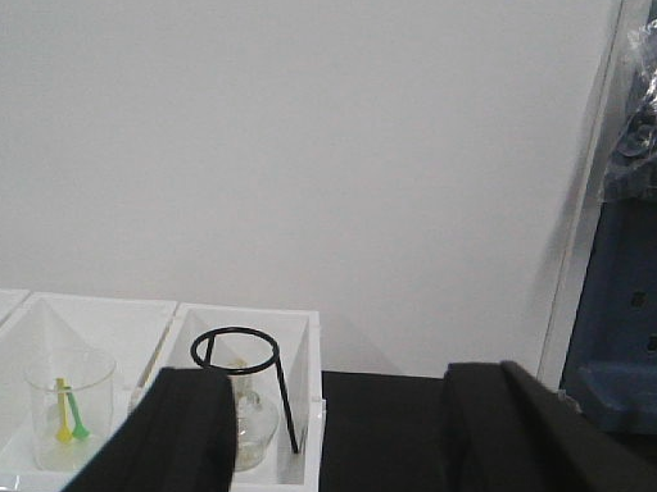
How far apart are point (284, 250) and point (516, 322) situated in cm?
30.2

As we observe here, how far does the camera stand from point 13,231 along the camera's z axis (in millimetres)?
740

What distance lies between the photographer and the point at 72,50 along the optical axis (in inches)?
26.47

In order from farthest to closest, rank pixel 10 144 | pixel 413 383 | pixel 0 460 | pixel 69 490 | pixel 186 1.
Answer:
pixel 413 383 → pixel 10 144 → pixel 186 1 → pixel 0 460 → pixel 69 490

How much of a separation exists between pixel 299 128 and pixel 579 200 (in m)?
0.332

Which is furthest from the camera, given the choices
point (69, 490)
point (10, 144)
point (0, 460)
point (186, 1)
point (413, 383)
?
point (413, 383)

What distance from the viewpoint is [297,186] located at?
725 millimetres

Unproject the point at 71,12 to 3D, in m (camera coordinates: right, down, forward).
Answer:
(-0.264, -0.241, 0.660)

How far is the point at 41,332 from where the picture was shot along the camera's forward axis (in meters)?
0.692

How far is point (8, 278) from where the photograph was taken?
76.1 centimetres

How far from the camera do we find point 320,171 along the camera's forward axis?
0.718m

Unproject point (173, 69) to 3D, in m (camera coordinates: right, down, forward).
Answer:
(-0.165, -0.189, 0.680)

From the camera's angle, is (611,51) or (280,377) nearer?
(280,377)

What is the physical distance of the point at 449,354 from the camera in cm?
80.0

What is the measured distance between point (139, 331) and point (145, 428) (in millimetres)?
643

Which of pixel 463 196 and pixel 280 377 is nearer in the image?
pixel 280 377

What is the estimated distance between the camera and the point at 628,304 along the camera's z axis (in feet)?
2.451

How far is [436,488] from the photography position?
0.621m

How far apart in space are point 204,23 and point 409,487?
51.5 centimetres

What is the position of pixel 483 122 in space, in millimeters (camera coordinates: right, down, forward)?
(172, -138, 701)

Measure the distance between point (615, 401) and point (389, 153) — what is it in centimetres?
37.6

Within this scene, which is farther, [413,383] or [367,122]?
[413,383]

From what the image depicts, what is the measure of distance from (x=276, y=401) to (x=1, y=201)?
1.280 feet
